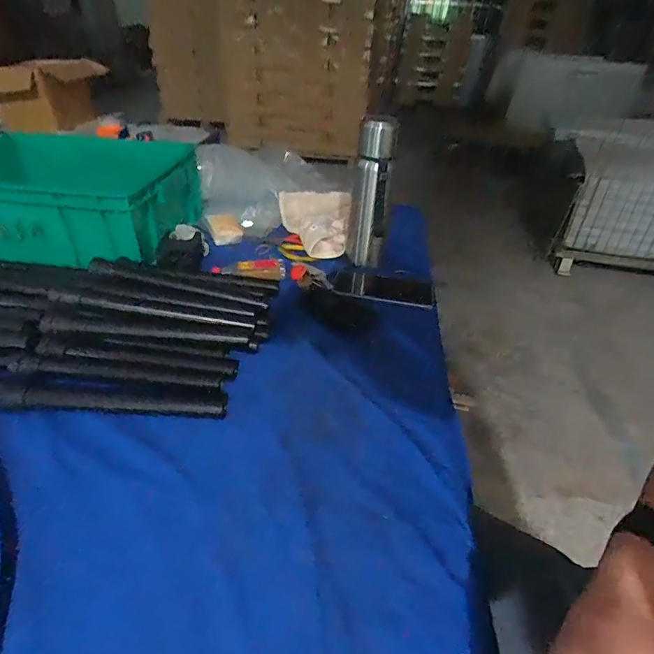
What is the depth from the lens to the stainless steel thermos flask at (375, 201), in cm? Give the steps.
Edge pixels: (380, 116), (361, 267)
Real size across the line of sight ≈ 26.0 cm
Apparent size = √((380 - 361)² + (267 - 116)²) = 152 px
Focal length ≈ 430 px
Distance from the camera = focal length × real size / apparent size = 430 × 26.0 / 152 = 73.6 cm
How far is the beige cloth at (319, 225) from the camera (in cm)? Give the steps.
Edge pixels: (278, 206), (351, 206)
Real size across the line of sight ≈ 14.4 cm
Apparent size = 351 - 278 = 73 px
Distance from the camera = focal length × real size / apparent size = 430 × 14.4 / 73 = 84.8 cm
